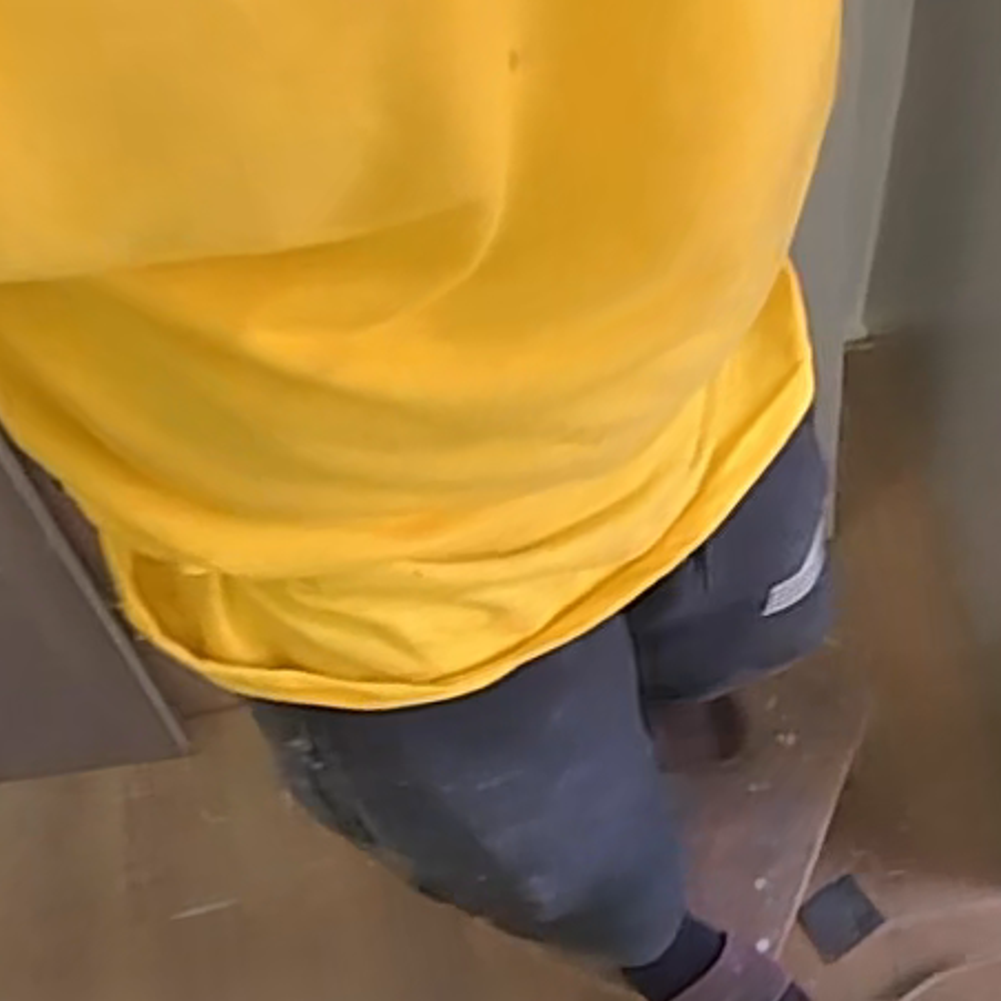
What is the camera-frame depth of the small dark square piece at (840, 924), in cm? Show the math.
Edges: (806, 942), (869, 894)
Actual span parallel to the image plane ≈ 9.0 cm
Span in pixels = √((869 − 806)² + (942 − 894)²) = 79 px
Focal length ≈ 1260 px
Depth = focal length × actual span ÷ span in pixels = 1260 × 9.0 ÷ 79 = 143.5 cm
